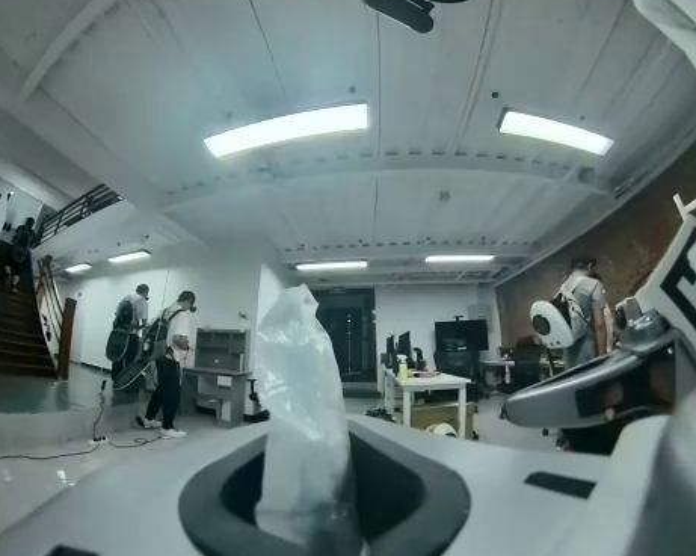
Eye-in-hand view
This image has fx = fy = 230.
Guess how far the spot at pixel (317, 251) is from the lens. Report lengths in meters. 3.98
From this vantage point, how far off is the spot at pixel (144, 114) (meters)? 1.24
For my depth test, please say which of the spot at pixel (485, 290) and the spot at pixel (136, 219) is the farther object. spot at pixel (485, 290)
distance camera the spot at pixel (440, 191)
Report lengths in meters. 2.65
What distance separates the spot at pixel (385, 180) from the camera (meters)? 2.48
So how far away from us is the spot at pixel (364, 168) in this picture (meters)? 2.10
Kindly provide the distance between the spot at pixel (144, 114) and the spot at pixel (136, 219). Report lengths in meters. 2.04
